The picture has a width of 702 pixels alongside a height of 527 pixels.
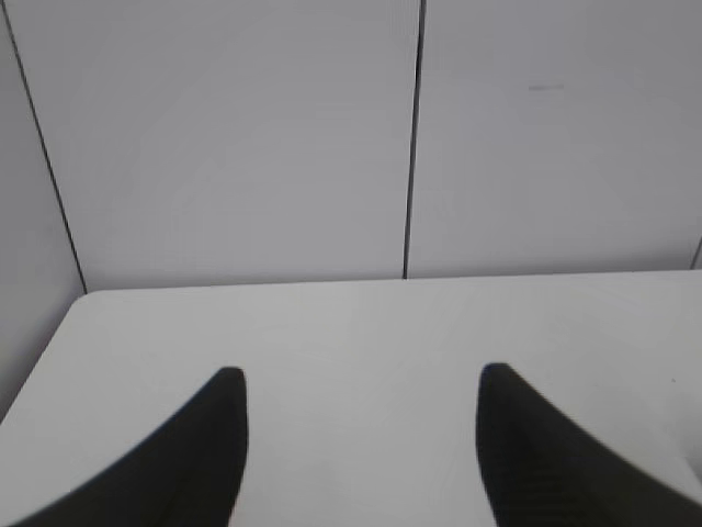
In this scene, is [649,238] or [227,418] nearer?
[227,418]

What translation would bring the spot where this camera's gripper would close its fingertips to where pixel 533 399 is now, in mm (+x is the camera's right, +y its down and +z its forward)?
(31, -7, -20)

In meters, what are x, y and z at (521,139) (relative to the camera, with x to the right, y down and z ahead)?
(0.175, -0.109, 0.557)

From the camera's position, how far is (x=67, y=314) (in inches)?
22.19

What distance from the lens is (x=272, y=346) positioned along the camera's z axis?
512 mm

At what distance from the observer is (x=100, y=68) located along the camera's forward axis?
0.498m

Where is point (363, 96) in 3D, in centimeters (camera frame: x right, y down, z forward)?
(1.2, -14.5, 52.5)

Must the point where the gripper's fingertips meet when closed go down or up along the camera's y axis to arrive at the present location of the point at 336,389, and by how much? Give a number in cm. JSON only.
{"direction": "down", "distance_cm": 8.7}

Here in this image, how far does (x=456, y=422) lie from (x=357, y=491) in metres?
0.100

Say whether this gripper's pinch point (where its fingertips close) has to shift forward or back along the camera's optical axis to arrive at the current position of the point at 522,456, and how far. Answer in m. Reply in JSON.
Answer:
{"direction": "back", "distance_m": 0.027}

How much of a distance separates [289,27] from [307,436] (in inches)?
13.84

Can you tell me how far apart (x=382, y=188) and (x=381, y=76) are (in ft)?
0.377

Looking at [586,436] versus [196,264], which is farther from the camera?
[196,264]

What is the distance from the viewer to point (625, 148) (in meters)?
0.570

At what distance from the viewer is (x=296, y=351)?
0.505 metres

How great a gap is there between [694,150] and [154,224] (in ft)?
1.897

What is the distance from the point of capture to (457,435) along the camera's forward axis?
419mm

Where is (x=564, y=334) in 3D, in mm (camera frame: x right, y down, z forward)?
(206, 85, 524)

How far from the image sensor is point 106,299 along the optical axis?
58.8 centimetres

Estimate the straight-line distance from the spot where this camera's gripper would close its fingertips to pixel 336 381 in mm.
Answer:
360

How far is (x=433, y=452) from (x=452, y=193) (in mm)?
279

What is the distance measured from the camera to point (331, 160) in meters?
0.553

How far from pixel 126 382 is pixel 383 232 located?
29.5 centimetres

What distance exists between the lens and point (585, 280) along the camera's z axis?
1.985 feet
